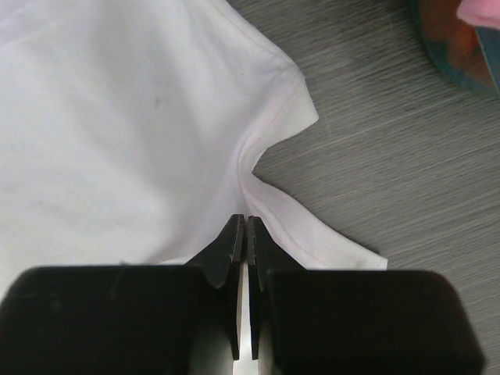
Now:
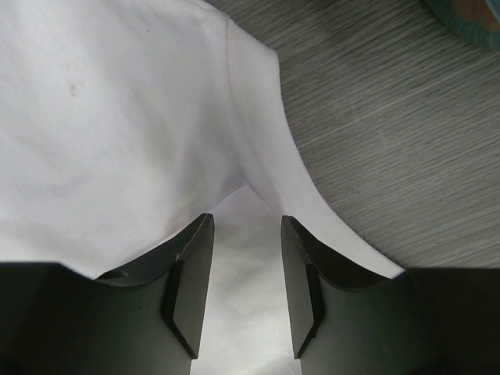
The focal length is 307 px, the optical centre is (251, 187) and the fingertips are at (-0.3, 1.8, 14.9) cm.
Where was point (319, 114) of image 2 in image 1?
[336, 123]
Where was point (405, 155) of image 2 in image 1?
[396, 162]
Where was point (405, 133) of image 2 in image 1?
[397, 145]
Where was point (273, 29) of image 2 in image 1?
[309, 50]
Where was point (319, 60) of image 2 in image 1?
[341, 80]
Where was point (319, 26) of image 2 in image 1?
[344, 53]
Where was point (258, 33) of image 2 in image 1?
[296, 52]
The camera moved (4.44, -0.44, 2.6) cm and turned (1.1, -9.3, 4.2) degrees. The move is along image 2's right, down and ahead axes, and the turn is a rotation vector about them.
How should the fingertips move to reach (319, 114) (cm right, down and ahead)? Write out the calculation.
Match in image 1: (336, 123)
Lens distortion: small
Without the rotation = (336, 123) rotated by (-1.1, 9.3, -4.2) degrees = (387, 117)
Parallax in x = 387 - 319 = 68 px
Pixels from centre = 387 - 251 = 136 px
Depth = (focal length * move right - pixels from centre * move ahead) / parallax = (307 * 4.44 - 136 * 2.6) / 68 = (1363.08 - 353.6) / 68 = 1009.48 / 68 = 14.8 cm
Right of the camera = (x - centre x) * depth / focal length = (319 - 251) * 14.8 / 307 = 3.3 cm
Down from the camera = (y - centre y) * depth / focal length = (114 - 187) * 14.8 / 307 = -3.5 cm
Offset = (right, down, depth) - fingertips = (3.3, -3.5, 14.8) - (-0.3, 1.8, 14.9) = (3.6, -5.3, -0.1) cm
Between the fingers? no
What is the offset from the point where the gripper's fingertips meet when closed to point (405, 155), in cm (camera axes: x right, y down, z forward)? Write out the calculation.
Match in image 1: (396, 162)
Lens distortion: small
Without the rotation = (396, 162) rotated by (-1.1, 9.3, -4.2) degrees = (460, 152)
Parallax in x = 460 - 405 = 55 px
Pixels from centre = 460 - 251 = 209 px
Depth = (focal length * move right - pixels from centre * move ahead) / parallax = (307 * 4.44 - 209 * 2.6) / 55 = (1363.08 - 543.4) / 55 = 819.68 / 55 = 14.9 cm
Right of the camera = (x - centre x) * depth / focal length = (405 - 251) * 14.9 / 307 = 7.5 cm
Down from the camera = (y - centre y) * depth / focal length = (155 - 187) * 14.9 / 307 = -1.6 cm
Offset = (right, down, depth) - fingertips = (7.5, -1.6, 14.9) - (-0.3, 1.8, 14.9) = (7.8, -3.4, 0.0) cm
Between the fingers? no
